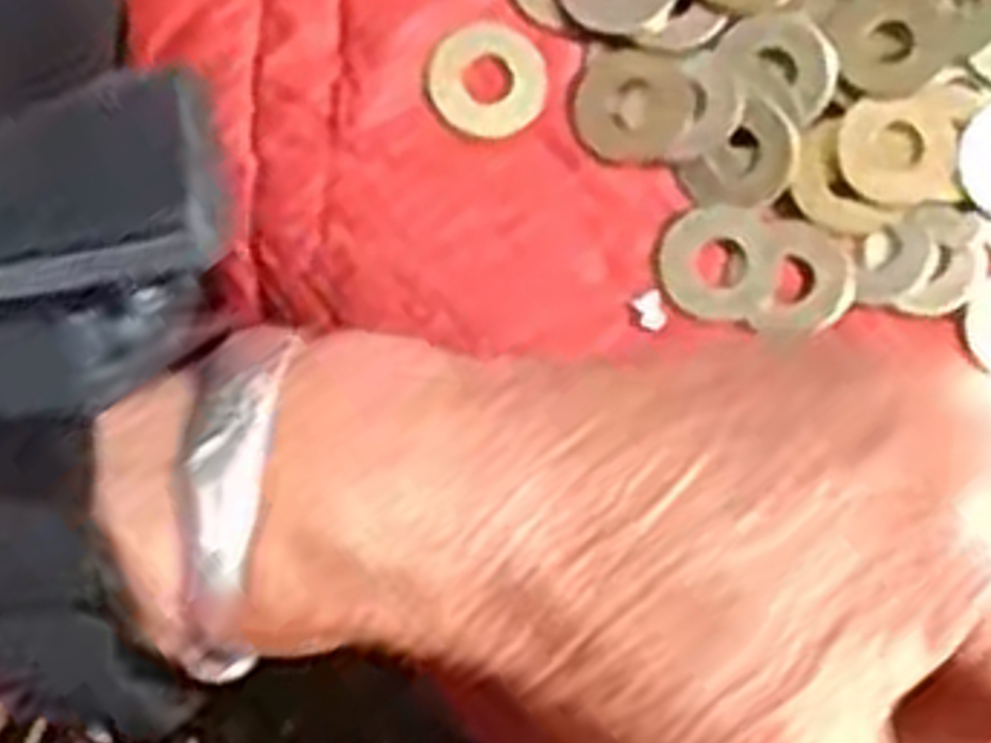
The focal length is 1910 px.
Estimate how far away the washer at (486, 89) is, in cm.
39.3
